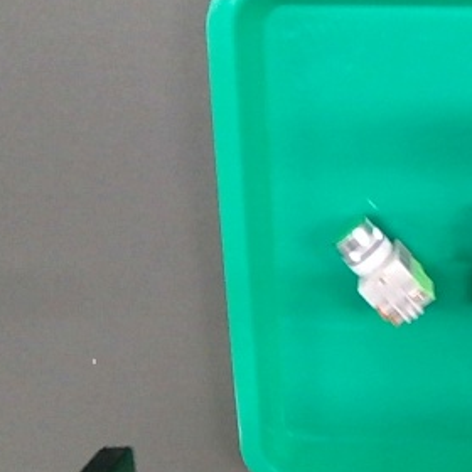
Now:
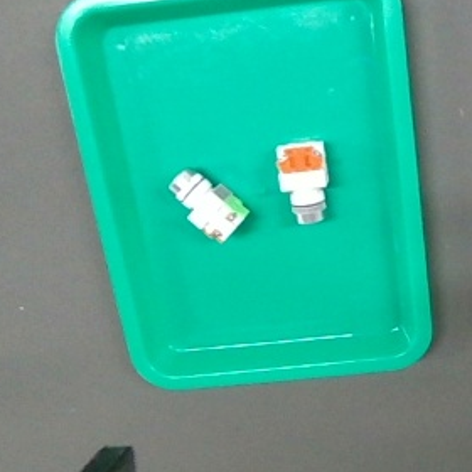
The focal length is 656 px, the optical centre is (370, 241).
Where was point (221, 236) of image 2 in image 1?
[398, 319]
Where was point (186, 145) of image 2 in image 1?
[357, 182]
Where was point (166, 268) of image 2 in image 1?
[299, 337]
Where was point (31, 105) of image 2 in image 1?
[146, 100]
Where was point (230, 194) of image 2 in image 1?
[409, 257]
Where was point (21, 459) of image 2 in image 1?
out of view
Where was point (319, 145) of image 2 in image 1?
out of view
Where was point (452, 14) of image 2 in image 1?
out of view
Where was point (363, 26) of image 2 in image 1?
out of view
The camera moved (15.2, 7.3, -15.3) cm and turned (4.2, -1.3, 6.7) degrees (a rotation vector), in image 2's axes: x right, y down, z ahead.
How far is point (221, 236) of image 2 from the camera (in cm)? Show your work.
Same point in image 1: (398, 319)
Lens distortion: small
With the camera's turn undone = (398, 319) rotated by (-4.2, 1.3, -6.7) degrees = (425, 364)
Disparity in x = 425 - 221 = 204 px
Pixels from centre = 425 - 370 = 55 px
Depth = (focal length * move right - pixels from centre * move ahead) / disparity = (656 * 15.2 - 55 * (-15.3)) / 204 = (9971.2 - (-841.5)) / 204 = 10812.7 / 204 = 53.0 cm
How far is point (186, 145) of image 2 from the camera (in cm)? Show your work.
Same point in image 1: (357, 182)
Lens distortion: small
With the camera's turn undone = (357, 182) rotated by (-4.2, 1.3, -6.7) degrees = (368, 231)
Disparity in x = 368 - 186 = 182 px
Pixels from centre = 368 - 370 = -2 px
Depth = (focal length * move right - pixels from centre * move ahead) / disparity = (656 * 15.2 - (-2) * (-15.3)) / 182 = (9971.2 - 30.6) / 182 = 9940.6 / 182 = 54.6 cm
